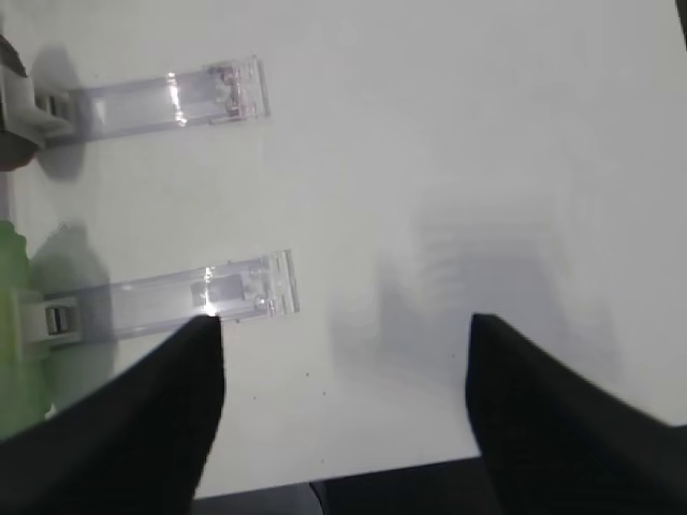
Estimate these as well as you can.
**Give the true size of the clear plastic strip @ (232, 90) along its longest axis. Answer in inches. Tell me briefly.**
In real life, the clear plastic strip @ (232, 90) is about 4.9in long.

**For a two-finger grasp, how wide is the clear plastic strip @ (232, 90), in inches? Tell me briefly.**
Measured across, the clear plastic strip @ (232, 90) comes to 1.3in.

